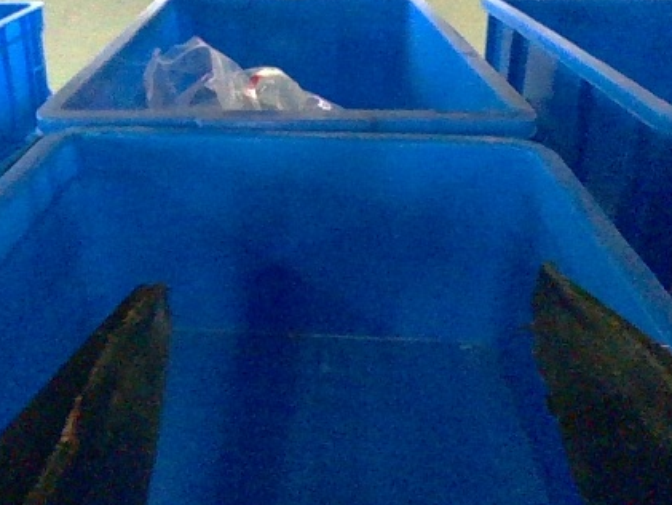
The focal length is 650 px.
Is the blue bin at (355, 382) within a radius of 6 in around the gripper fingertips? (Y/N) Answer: N.
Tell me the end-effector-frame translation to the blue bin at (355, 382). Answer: 1.4 in to the right / 10.7 in down / 8.5 in forward.
